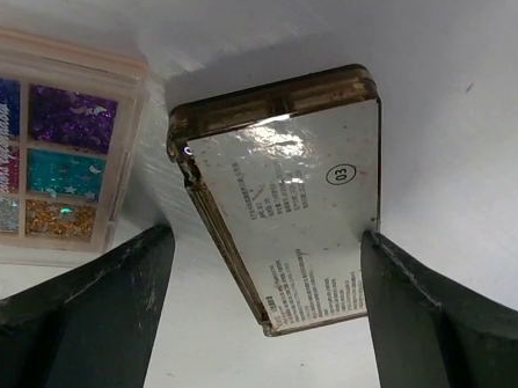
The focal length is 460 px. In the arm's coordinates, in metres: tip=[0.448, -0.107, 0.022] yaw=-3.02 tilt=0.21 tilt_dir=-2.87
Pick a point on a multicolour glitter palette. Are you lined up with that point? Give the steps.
Multicolour glitter palette: at (24, 119)
Going straight down, the gripper lands at: (263, 238)
Gap right in the image ≈ -0.051 m
Gap up in the image ≈ 0.058 m
Image right, in the arm's axes = (cos(yaw), sin(yaw)) = (cos(-3.02), sin(-3.02)) = (-0.993, -0.121)
Image up, in the arm's axes = (-sin(yaw), cos(yaw)) = (0.121, -0.993)
Move = gap right × image right + gap up × image up = -0.051 × (-0.993, -0.121) + 0.058 × (0.121, -0.993) = (0.058, -0.051) m
Goal = tip + move = (0.448, -0.107) + (0.058, -0.051) = (0.506, -0.158) m
Distance to move = √(0.058² + (-0.051)²) = 0.077 m
Lined up (within 0.02 m)? 0.077 ≥ 0.02, so no
